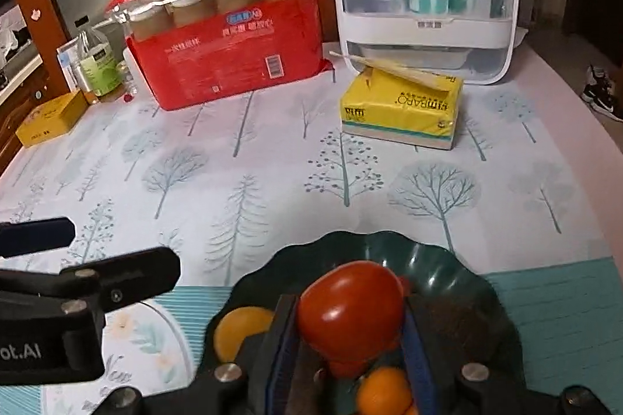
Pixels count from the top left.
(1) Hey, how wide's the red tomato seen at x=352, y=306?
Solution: 3.5 centimeters.
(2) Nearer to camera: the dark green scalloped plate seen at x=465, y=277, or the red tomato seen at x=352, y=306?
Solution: The red tomato.
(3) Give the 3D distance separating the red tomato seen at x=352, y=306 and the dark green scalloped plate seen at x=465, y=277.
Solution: 18.4 centimeters.
